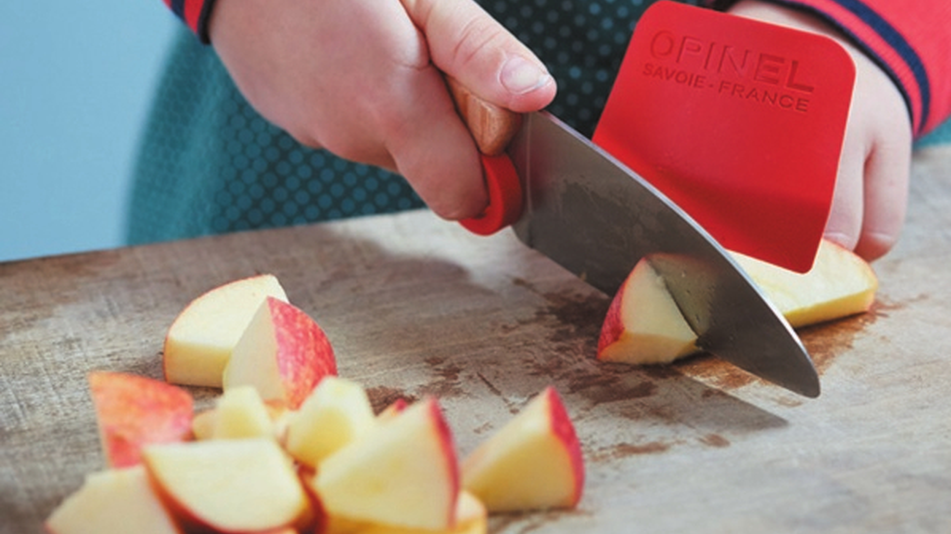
- Longest side of the apple slice seen at (229, 485) — how long, in cm? Roughly is fine. Just the number.
= 4
- Depth of the red ring on knife handle from the viewer, in cm? Roughly is fine. Just the number.
= 56
